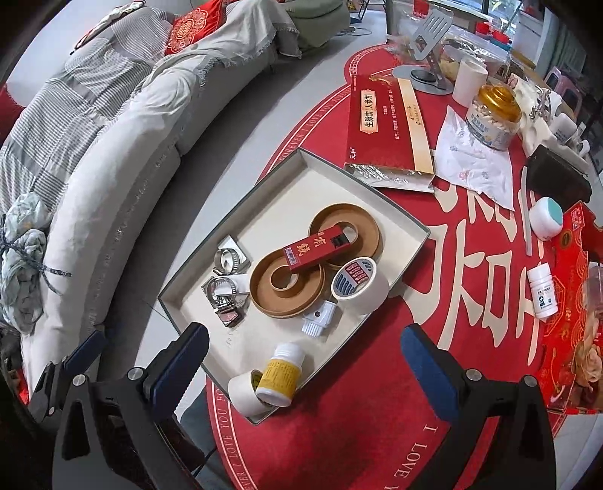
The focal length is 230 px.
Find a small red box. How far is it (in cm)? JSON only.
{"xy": [317, 247], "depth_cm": 24.3}
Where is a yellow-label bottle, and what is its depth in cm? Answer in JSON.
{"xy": [281, 375], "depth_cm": 19.6}
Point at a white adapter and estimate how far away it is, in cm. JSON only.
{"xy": [319, 319], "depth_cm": 23.6}
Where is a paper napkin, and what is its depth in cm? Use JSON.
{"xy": [471, 162], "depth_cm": 27.5}
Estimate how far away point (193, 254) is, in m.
0.28
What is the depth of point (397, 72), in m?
0.38
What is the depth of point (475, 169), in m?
0.27
